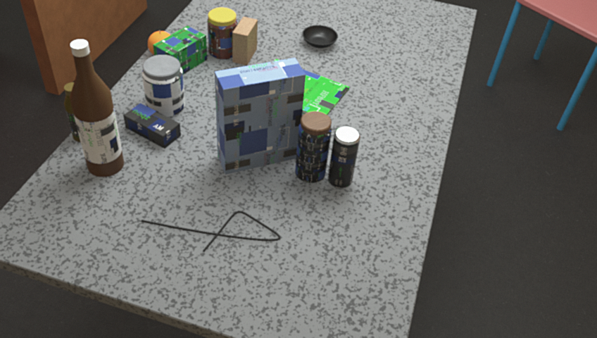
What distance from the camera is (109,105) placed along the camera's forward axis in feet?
3.79

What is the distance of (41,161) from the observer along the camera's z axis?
2268mm

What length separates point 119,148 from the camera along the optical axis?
1242 mm

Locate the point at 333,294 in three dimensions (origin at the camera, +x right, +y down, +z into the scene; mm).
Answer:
(63, 228, 1091)

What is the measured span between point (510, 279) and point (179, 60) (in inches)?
51.51

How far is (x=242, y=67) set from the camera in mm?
1177

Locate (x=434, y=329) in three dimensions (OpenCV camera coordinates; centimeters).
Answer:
(42.3, 50.0, 187.3)

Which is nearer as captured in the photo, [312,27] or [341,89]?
[341,89]

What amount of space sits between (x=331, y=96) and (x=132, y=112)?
0.48 metres

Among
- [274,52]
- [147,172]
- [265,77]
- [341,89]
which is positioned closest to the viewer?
[265,77]

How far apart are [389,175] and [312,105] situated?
27.3cm

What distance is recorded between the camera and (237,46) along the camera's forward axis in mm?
1536

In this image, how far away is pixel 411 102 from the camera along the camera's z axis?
4.945ft

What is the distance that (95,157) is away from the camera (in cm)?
121.6

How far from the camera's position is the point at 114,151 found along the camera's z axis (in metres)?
1.23

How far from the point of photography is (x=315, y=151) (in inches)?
47.75

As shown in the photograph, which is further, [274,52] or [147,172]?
[274,52]

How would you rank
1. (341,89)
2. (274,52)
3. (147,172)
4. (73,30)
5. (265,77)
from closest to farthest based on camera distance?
(265,77)
(147,172)
(341,89)
(274,52)
(73,30)

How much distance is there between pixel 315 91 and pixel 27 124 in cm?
144.3

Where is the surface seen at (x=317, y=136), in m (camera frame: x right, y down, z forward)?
(0.038, -0.065, 1.189)

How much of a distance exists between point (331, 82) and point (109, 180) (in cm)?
60.3

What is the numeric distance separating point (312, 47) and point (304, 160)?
1.707ft
